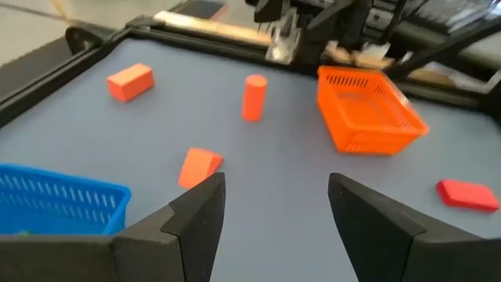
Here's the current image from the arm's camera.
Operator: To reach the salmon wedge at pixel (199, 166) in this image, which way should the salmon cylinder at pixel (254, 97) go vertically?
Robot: down
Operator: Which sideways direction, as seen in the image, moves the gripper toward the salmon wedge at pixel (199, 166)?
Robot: left
